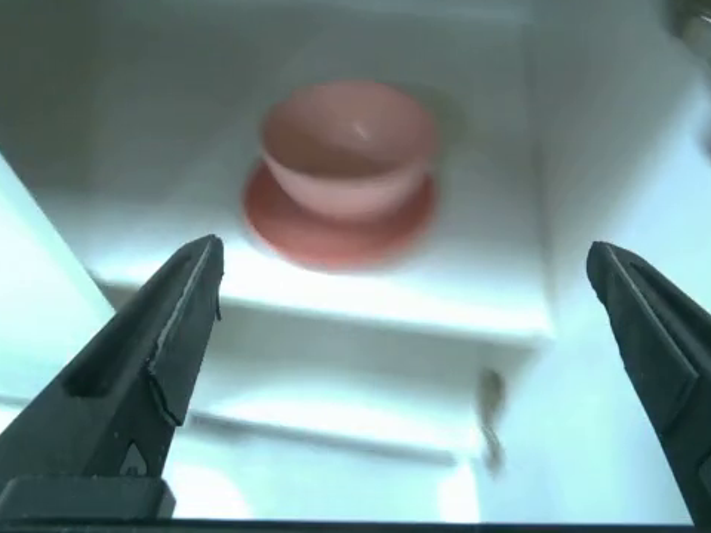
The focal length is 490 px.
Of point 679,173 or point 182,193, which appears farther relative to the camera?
point 182,193

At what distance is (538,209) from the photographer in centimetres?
43.7

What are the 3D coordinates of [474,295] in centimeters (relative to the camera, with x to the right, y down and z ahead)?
(9.6, 2.3, 38.7)

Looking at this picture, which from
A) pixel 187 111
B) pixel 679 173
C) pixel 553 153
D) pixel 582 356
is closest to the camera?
pixel 679 173

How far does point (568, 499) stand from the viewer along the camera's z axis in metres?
0.33

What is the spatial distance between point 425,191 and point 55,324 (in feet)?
1.09

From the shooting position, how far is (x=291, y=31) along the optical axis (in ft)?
2.15

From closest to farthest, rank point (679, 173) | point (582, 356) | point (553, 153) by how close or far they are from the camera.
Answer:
point (679, 173) → point (582, 356) → point (553, 153)

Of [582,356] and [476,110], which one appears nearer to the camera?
[582,356]

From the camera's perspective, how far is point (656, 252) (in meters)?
0.23

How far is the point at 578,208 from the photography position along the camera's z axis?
337 millimetres

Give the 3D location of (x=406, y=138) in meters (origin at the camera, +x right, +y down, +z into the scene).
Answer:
(0.045, -0.111, 0.423)

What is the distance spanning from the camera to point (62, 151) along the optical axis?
1.627 feet

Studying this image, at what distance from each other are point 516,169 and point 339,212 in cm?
20.6

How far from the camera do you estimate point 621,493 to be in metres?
0.26

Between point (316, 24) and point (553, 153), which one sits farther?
point (316, 24)

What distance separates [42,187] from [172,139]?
12.7 centimetres

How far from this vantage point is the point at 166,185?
46.7 cm

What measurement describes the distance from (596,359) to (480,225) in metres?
0.17

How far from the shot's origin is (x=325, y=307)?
37.7 cm

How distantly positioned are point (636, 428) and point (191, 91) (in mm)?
543

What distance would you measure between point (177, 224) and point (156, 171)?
0.08 meters

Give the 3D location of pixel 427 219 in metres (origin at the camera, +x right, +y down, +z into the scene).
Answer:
(0.062, -0.039, 0.414)
